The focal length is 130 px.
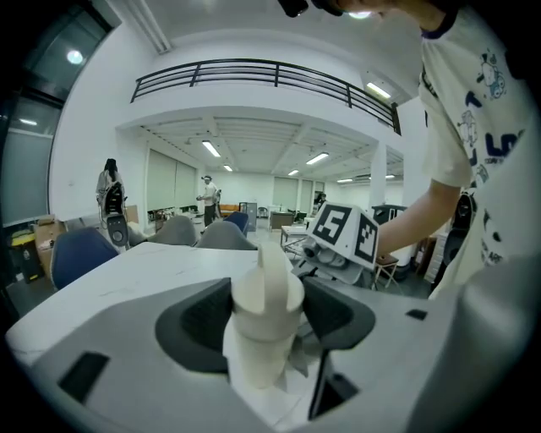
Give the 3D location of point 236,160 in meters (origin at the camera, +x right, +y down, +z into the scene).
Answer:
(-1.327, -2.337, 4.941)

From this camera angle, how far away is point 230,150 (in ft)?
12.646

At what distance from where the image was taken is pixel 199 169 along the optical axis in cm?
492.9

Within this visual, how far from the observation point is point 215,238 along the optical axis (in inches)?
36.10

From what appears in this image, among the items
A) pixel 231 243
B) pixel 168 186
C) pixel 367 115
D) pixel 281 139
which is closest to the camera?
pixel 231 243

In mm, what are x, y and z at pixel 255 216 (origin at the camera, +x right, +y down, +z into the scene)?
(-438, -13, 4395)

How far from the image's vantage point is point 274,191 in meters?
5.243

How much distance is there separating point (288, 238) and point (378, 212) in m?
1.448

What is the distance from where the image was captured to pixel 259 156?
15.050ft

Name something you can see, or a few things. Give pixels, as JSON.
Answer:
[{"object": "container", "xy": [264, 337]}]

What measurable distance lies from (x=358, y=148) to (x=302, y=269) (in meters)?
4.047

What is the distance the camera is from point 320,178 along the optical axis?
504.0cm

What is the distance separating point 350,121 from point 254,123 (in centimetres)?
184.5

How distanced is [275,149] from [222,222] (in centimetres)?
355.1

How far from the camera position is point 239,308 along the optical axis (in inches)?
3.75

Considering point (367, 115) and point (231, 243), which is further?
point (367, 115)

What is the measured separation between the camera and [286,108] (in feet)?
5.126

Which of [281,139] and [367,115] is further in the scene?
[281,139]
